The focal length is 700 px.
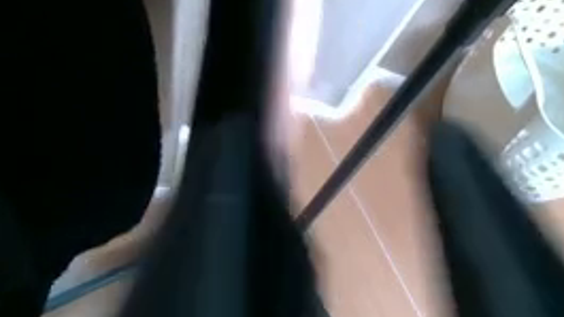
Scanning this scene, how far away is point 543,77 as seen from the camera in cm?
140.6

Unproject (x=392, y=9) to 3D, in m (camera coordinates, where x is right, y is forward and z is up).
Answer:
(0.158, 0.992, 0.213)

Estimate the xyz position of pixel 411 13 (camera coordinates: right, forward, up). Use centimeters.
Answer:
(19.2, 102.5, 21.4)

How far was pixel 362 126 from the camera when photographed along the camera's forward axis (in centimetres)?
133.0

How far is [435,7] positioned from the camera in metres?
1.08

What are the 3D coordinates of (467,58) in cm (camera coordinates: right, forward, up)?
(32.1, 120.2, 17.3)

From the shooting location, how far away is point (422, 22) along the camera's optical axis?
1120 mm

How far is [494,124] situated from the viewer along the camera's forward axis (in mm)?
1139

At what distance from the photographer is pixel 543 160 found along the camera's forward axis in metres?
1.11

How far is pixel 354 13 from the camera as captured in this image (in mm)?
980

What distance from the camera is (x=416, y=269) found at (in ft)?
4.09

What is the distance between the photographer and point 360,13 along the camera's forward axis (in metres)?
0.98
